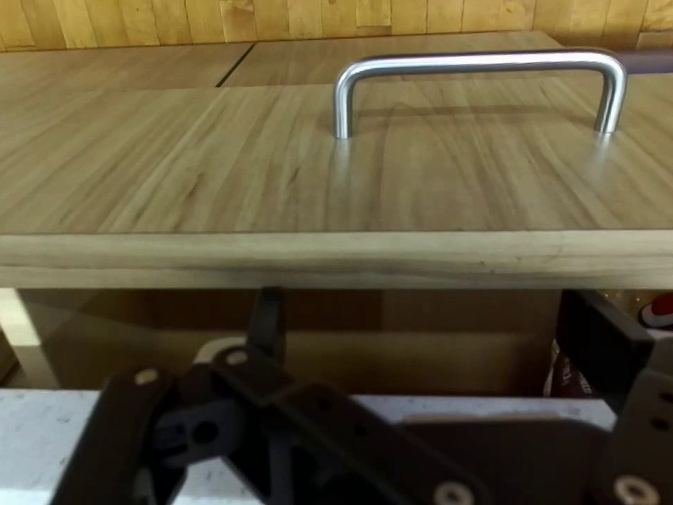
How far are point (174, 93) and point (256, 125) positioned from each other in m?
0.073

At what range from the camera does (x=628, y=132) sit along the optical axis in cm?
19.6

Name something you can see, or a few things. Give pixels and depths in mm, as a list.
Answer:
- silver handle (481, 64): 183 mm

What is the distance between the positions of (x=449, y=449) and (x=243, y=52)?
2.497 feet

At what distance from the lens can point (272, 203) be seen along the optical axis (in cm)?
16.1

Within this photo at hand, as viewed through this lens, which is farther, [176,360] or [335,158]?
[176,360]

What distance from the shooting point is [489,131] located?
0.668 feet

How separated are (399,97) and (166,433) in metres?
0.191

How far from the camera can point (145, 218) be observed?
15.7cm

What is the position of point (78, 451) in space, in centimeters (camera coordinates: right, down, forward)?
(-4.3, 3.3, 8.4)

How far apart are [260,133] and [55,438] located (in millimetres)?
132

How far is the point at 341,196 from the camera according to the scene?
0.535ft

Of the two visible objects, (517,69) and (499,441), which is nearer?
(499,441)

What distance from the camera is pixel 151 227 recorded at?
0.152m

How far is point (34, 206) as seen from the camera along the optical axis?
0.166 meters

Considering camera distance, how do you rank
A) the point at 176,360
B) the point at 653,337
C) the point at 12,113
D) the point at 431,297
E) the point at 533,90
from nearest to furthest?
the point at 653,337, the point at 533,90, the point at 431,297, the point at 176,360, the point at 12,113

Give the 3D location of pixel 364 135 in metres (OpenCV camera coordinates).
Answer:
(0.011, -0.048, 0.207)

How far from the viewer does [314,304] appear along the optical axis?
0.296 metres
